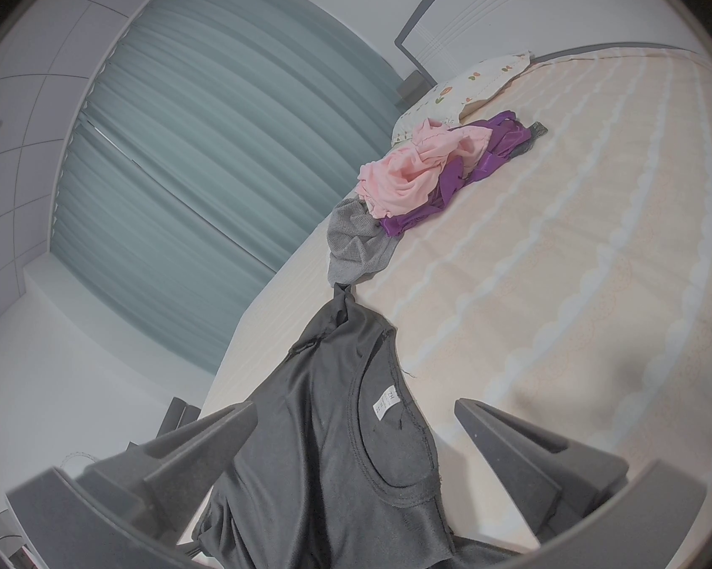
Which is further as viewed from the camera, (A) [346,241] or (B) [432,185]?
(A) [346,241]

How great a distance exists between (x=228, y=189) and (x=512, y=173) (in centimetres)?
166.4

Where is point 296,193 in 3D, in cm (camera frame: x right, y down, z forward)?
(-41.6, -64.7, 145.4)

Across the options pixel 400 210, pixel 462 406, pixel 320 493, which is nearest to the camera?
pixel 462 406

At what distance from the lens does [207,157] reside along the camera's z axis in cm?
121.8

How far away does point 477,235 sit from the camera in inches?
9.46

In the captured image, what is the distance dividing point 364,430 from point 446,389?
0.299ft

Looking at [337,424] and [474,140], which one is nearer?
[337,424]

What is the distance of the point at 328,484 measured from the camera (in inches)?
6.38

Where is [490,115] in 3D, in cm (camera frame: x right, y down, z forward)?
(34.1, -43.2, 42.0)

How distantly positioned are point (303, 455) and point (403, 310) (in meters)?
0.205

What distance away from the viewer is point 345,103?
1.211 m

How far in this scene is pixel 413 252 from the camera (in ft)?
1.053

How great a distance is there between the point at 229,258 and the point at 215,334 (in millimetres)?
877

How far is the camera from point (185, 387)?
1.811 meters

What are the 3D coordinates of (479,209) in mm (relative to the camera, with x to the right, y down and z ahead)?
(166, -103, 265)

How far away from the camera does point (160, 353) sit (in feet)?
5.900

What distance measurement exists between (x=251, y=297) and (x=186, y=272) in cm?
62.0

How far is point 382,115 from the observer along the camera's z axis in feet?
4.202

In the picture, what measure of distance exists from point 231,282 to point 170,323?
947 mm

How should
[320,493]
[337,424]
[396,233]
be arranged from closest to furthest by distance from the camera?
[320,493]
[337,424]
[396,233]

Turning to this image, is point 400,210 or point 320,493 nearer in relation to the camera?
point 320,493

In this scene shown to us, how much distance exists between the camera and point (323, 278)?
1.817 feet
